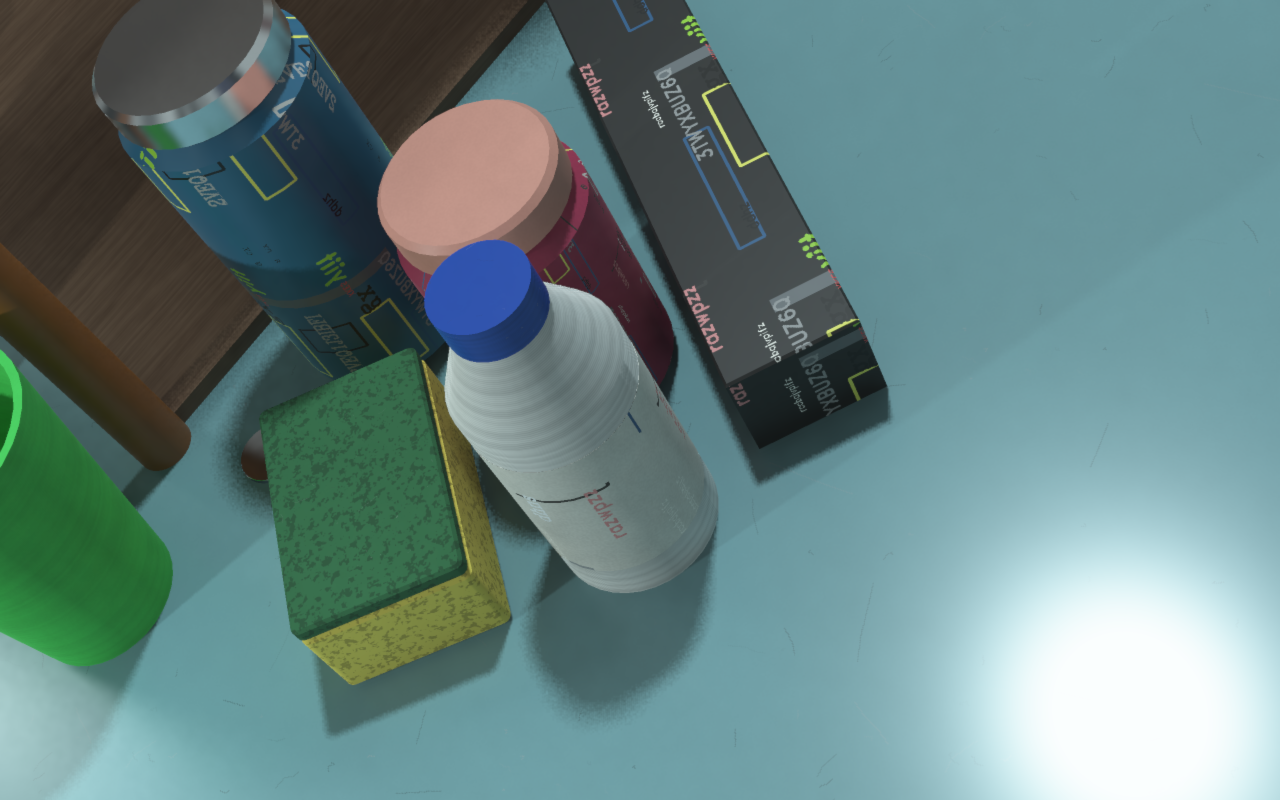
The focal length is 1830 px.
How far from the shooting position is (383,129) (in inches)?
27.39

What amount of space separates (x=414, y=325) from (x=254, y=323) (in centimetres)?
8.1

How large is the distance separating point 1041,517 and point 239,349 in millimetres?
300

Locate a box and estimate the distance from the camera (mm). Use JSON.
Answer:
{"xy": [720, 215], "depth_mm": 576}

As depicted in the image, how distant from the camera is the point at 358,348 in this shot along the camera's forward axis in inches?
24.15

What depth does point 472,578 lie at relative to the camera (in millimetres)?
543

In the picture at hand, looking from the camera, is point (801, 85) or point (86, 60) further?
point (86, 60)

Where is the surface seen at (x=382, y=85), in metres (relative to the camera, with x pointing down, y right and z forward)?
(-0.122, -0.100, 0.709)

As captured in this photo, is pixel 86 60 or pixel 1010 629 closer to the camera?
pixel 1010 629

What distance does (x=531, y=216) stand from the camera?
51.3cm

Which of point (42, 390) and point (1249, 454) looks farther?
point (42, 390)

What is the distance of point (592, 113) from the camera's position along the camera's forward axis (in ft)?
2.208

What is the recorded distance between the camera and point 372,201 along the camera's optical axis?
1.901 feet

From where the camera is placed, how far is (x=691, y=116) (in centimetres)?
60.3

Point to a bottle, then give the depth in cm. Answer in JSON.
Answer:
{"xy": [570, 420], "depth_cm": 48.6}

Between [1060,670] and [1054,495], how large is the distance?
0.055 m

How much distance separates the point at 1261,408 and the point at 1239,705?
91 mm

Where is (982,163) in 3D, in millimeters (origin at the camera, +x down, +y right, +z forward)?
(-77, 112, 600)

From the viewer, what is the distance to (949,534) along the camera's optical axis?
1.746ft
